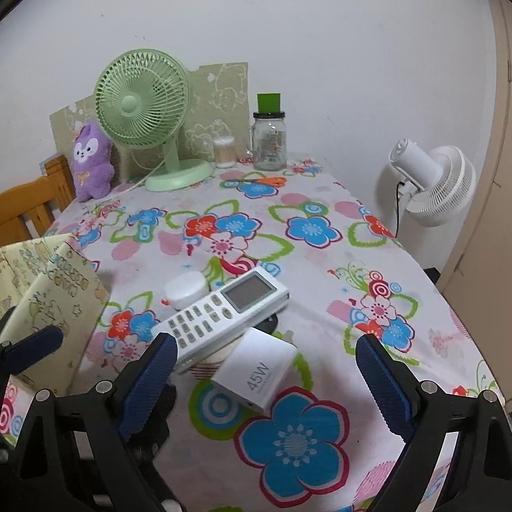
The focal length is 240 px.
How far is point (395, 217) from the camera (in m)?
0.869
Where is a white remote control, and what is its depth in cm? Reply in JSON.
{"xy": [225, 315], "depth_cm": 19.3}
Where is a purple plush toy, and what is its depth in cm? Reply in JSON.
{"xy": [91, 166], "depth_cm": 45.4}
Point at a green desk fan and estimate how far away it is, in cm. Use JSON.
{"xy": [150, 114], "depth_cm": 33.7}
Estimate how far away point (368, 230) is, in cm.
34.4
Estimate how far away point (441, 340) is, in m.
0.196
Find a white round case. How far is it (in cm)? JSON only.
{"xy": [186, 290], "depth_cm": 22.4}
